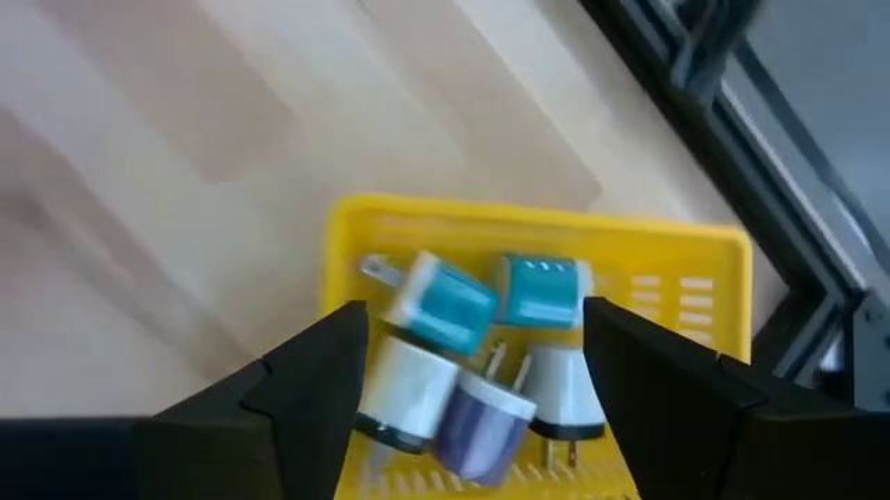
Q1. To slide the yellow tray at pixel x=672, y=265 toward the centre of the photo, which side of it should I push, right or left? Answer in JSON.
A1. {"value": "right"}

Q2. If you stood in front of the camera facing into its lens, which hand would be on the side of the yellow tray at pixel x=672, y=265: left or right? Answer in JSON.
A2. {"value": "left"}

